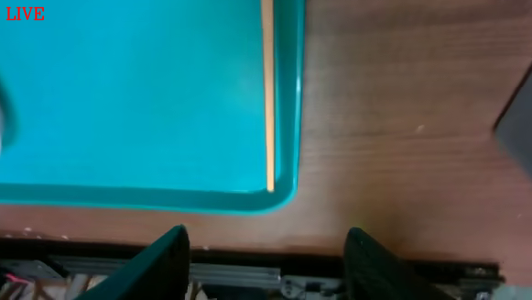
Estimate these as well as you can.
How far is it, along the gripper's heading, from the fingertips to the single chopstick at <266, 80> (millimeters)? 113 millimeters
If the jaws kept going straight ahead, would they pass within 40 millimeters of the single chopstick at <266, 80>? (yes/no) Yes
